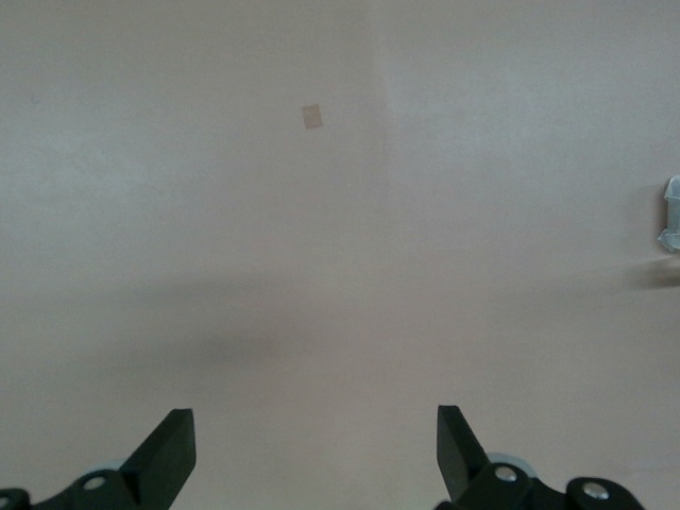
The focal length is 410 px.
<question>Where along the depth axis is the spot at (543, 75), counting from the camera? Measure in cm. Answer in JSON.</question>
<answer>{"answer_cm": 54.2}</answer>
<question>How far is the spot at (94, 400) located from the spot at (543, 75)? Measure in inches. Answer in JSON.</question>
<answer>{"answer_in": 31.1}</answer>
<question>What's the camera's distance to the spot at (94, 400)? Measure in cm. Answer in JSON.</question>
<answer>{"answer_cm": 61.5}</answer>
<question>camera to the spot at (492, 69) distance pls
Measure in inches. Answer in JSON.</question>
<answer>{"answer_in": 21.3}</answer>
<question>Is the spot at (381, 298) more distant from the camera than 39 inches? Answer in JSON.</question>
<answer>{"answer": false}</answer>
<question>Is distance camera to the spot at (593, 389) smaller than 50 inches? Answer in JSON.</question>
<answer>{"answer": true}</answer>
